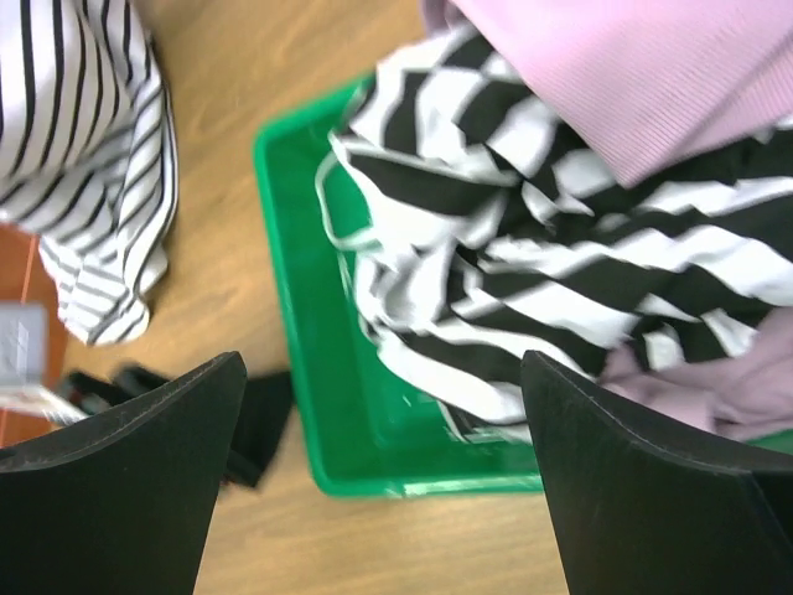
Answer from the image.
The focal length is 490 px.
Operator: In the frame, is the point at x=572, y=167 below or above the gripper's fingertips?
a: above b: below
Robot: a
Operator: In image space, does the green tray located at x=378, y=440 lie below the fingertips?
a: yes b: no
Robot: a
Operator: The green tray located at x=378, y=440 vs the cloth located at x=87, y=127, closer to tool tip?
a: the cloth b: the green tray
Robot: b
